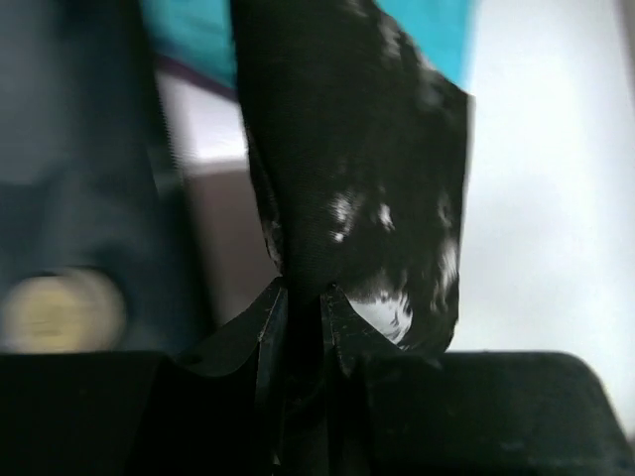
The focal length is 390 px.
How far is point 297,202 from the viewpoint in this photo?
0.451 feet

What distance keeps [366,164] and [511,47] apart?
416 mm

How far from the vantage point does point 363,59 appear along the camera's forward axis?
0.165 m

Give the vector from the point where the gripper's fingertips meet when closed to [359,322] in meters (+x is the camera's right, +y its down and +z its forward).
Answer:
(0.016, 0.004, -0.053)

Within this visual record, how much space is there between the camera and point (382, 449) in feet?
0.096

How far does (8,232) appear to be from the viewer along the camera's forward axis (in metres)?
0.235

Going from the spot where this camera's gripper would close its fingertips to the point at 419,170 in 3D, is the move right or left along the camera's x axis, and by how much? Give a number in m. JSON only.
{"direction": "right", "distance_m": 0.055}

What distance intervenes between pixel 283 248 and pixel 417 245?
0.256ft

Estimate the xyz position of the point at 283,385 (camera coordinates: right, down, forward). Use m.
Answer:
(-0.011, 0.041, 0.113)

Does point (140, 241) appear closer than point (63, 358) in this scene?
No

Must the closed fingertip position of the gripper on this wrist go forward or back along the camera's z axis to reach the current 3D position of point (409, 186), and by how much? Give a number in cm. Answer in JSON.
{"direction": "forward", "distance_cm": 3.7}

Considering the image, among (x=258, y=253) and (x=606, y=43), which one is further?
(x=606, y=43)

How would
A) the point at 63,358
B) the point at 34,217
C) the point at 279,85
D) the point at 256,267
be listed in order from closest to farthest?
1. the point at 63,358
2. the point at 279,85
3. the point at 34,217
4. the point at 256,267

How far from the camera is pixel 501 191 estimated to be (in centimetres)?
43.6

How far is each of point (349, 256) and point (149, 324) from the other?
176 mm

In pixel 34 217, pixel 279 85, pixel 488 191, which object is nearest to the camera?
pixel 279 85

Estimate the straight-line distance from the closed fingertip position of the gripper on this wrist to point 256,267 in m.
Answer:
0.171

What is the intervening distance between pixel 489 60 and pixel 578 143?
0.169 m

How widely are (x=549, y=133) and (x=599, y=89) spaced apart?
13.0 centimetres

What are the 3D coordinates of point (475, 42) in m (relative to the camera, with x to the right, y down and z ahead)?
(0.176, -0.229, 0.436)

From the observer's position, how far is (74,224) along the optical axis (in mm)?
249

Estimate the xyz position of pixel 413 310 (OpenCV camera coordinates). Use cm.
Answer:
(4.4, 3.2, 18.5)

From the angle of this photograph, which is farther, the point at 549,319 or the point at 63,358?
the point at 549,319

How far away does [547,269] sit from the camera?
17.98 inches

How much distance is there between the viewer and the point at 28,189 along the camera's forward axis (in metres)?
0.241

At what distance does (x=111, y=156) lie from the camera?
0.254 m

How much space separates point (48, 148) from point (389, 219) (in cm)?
22.4
